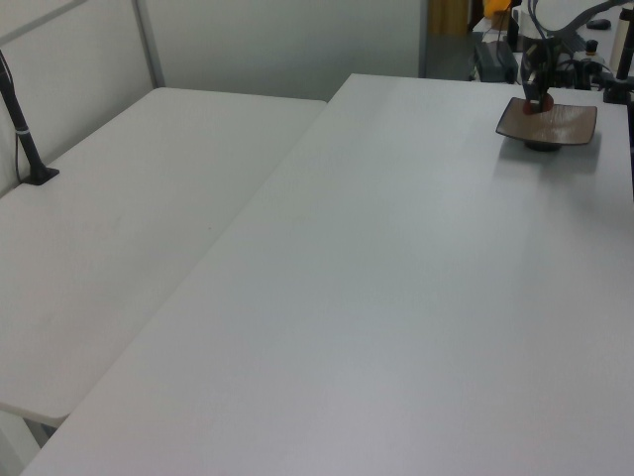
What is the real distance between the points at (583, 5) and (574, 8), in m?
0.016
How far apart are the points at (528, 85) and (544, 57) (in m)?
0.063
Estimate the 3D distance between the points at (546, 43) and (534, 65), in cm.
5.2
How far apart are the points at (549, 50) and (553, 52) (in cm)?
1.1
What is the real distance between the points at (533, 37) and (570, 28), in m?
0.154
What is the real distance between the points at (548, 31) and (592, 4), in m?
0.089
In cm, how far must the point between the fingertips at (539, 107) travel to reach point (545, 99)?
2.1
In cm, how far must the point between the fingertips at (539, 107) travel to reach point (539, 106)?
2.6
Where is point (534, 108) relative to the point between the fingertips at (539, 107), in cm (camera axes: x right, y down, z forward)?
-1.8, 0.6, -1.9
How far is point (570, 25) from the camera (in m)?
1.053
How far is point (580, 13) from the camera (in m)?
1.029
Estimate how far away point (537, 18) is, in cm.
108.1
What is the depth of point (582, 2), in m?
1.015
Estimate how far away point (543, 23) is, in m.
1.075
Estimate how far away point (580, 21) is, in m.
1.042
